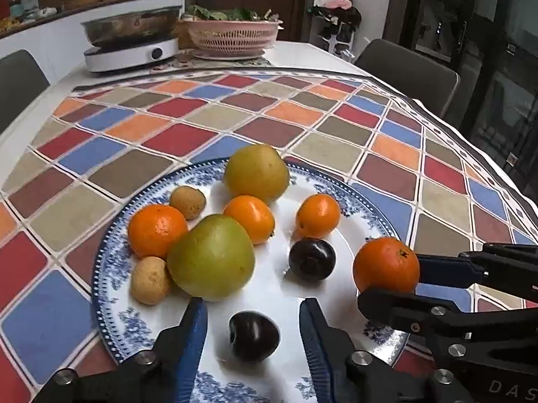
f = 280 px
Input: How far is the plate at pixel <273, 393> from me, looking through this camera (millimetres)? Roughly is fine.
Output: around 125 mm
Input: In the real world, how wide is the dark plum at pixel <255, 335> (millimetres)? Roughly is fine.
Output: around 25 mm
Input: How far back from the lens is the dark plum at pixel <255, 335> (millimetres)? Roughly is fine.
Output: around 132 mm
